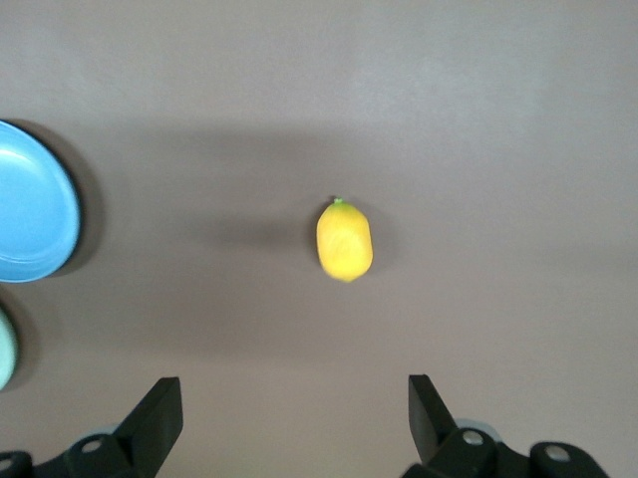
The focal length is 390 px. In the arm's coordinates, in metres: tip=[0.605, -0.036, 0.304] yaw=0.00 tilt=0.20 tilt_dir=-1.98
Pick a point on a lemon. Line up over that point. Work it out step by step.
Lemon: at (344, 241)
Spot straight below the gripper: (327, 226)
Gap right in the image: about 0.017 m
Gap up in the image: about -0.013 m
Image right, in the arm's axes = (cos(yaw), sin(yaw)) = (cos(0.00), sin(0.00)) = (1.000, 0.000)
Image up, in the arm's axes = (-sin(yaw), cos(yaw)) = (0.000, 1.000)
Move = gap right * image right + gap up * image up = 0.017 * (1.000, 0.000) + (-0.013) * (0.000, 1.000) = (0.017, -0.013) m
Target = tip + move = (0.605, -0.036) + (0.017, -0.013) = (0.622, -0.049) m
Distance to move = sqrt(0.017^2 + (-0.013)^2) = 0.021 m
Lined up before the move (within 0.02 m)? 0.021 >= 0.02, so no
